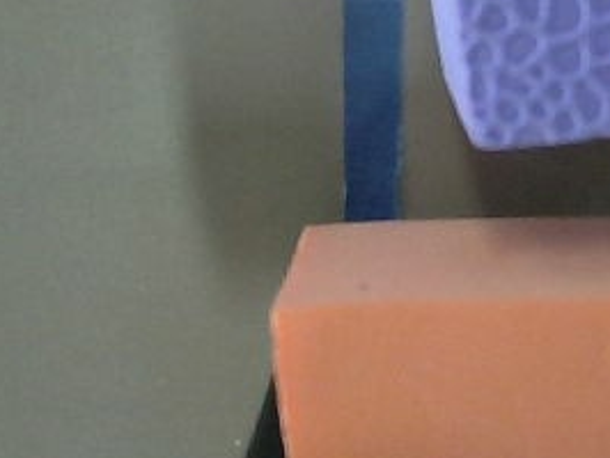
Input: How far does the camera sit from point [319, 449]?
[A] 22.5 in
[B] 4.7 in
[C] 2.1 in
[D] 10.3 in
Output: [B]
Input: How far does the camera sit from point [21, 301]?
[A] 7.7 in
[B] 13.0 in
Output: [A]
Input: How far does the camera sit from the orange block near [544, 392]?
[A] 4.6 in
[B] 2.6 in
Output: [A]
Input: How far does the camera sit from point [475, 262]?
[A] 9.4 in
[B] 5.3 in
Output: [B]
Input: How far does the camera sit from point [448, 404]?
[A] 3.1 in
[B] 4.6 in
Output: [B]
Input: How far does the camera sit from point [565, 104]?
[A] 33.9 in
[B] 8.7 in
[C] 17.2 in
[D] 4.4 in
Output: [D]
